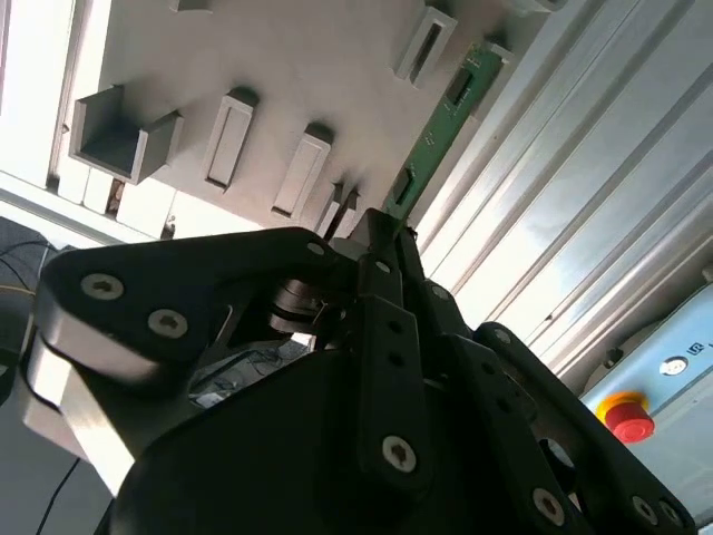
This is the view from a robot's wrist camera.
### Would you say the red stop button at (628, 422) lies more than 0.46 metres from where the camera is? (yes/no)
No

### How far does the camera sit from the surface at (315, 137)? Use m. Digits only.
0.251

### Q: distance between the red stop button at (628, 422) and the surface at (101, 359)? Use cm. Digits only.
34.3

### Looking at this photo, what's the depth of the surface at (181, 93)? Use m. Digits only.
0.251

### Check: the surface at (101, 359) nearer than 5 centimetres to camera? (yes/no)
No

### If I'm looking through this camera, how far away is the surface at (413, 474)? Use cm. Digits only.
6.3

